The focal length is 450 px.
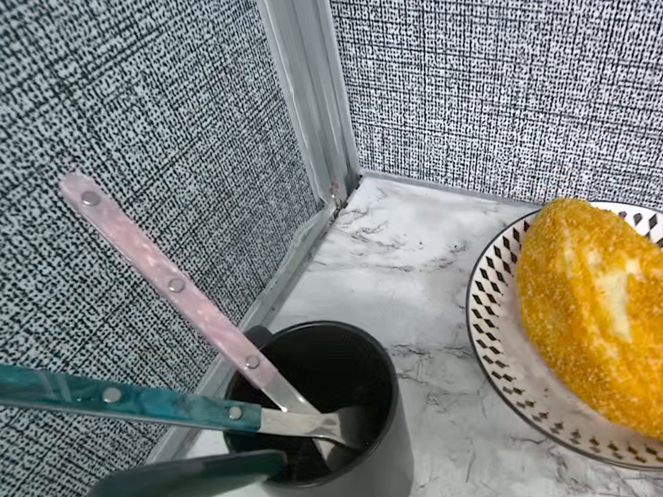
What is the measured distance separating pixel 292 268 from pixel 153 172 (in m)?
0.12

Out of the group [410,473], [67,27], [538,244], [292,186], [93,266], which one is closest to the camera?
[410,473]

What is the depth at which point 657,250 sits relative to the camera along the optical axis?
24.1cm

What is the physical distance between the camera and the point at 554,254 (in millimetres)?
252

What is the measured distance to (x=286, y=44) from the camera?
0.42 m

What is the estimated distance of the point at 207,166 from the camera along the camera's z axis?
39.4cm

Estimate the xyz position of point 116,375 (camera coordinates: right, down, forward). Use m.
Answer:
(-0.145, 0.085, 0.348)

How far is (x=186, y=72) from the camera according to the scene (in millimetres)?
371

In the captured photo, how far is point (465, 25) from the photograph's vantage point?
381mm

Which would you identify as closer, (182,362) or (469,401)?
(469,401)

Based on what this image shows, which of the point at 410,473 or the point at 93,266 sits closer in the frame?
the point at 410,473

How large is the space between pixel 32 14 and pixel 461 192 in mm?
328

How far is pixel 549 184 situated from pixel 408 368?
23.1 centimetres

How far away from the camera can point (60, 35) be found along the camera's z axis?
0.30 meters

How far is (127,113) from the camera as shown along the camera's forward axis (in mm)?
338

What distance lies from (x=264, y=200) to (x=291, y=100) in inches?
3.45

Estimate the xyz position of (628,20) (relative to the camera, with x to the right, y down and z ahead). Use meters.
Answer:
(0.220, -0.160, 0.314)

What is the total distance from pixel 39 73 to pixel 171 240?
12.2 centimetres

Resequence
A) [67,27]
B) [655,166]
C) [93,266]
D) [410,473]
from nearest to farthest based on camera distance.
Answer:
[410,473], [67,27], [93,266], [655,166]

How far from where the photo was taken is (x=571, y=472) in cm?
23.3

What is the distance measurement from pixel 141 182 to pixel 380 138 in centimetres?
22.8

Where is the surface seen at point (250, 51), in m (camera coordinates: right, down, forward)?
(-0.059, -0.146, 0.404)

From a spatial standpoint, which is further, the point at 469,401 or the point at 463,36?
the point at 463,36
